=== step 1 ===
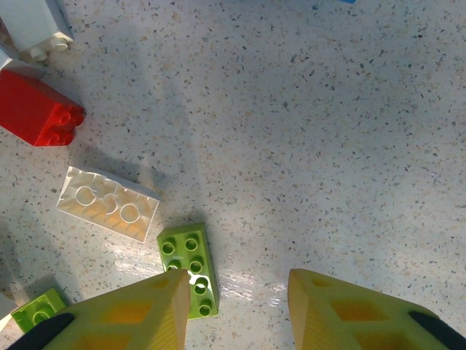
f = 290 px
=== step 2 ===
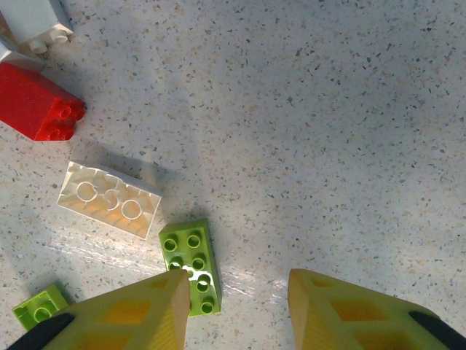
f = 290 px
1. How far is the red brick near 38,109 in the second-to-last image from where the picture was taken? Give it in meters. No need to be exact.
0.17 metres
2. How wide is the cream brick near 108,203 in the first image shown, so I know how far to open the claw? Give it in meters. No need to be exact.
0.03 metres
